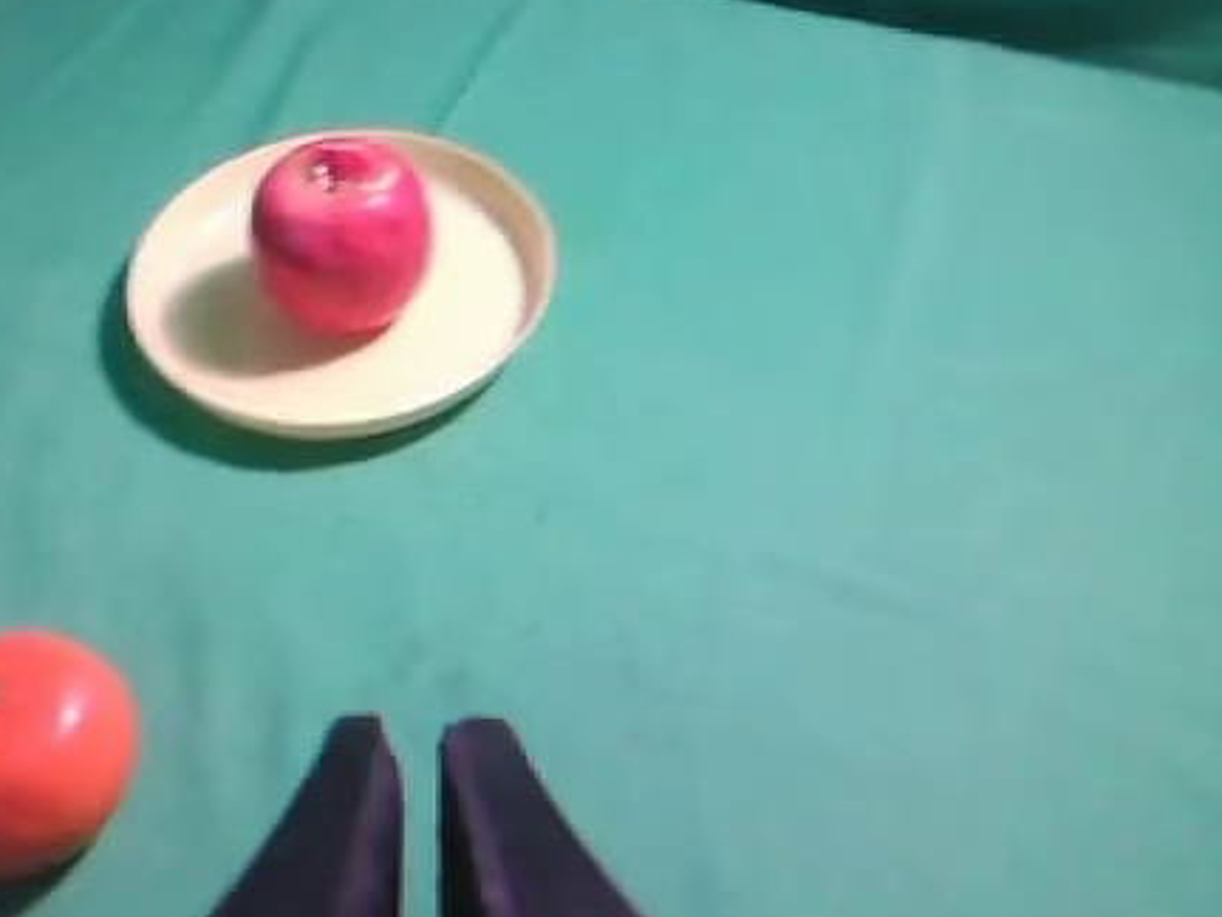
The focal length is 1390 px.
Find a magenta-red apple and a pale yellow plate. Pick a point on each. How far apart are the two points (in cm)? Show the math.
Magenta-red apple: pixel (343, 233), depth ≈ 54.9 cm
Pale yellow plate: pixel (470, 324), depth ≈ 61.4 cm
Offset in the image plane ≈ 6.1 cm
Depth offset = 61.4 - 54.9 = 6.5 cm
Distance = √(offset in the image plane² + depth offset²) = √(6.1² + 6.5²) = 8.9 cm
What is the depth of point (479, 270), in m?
0.64
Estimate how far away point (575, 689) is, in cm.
49.4
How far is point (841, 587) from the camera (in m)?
0.53
